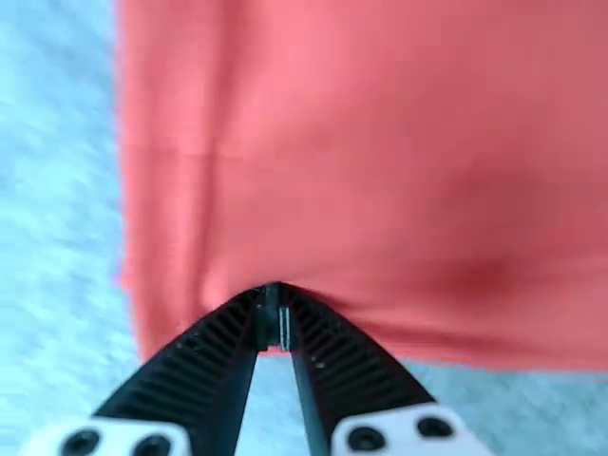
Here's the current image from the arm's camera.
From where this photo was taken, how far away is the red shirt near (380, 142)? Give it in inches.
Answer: 4.1 in
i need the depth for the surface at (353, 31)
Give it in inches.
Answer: 3.7 in
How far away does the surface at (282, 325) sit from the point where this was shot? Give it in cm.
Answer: 11.8 cm
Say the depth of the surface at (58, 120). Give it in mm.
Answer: 102 mm
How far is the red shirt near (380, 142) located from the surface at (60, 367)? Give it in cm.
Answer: 11.6 cm
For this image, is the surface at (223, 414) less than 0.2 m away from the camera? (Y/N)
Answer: Y
